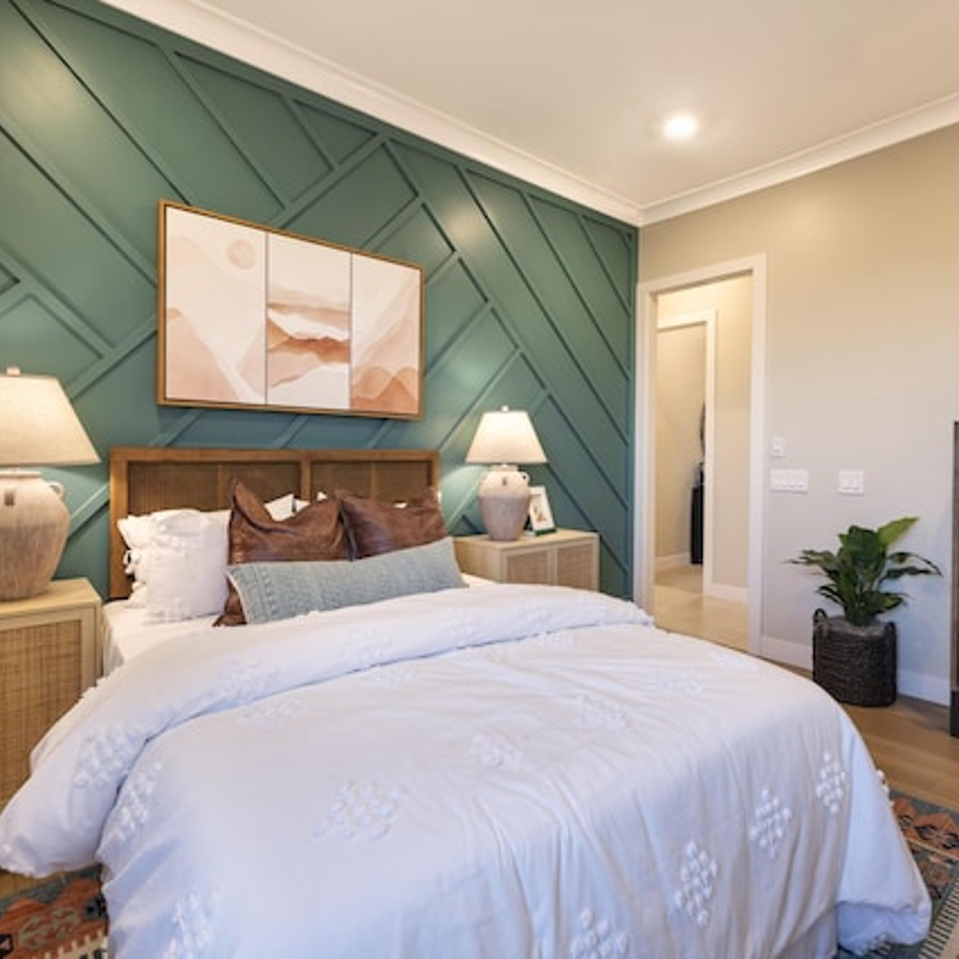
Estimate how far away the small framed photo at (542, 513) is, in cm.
360.7
